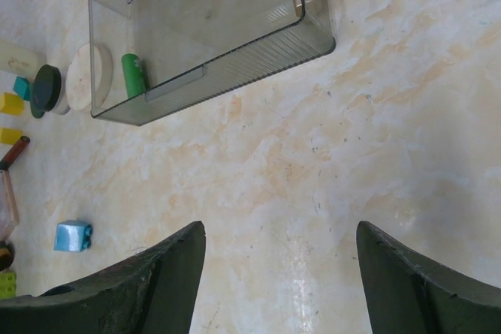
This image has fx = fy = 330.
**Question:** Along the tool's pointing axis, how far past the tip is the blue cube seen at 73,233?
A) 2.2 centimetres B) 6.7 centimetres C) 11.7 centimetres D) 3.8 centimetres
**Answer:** C

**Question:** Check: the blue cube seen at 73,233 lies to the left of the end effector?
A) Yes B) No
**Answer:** A

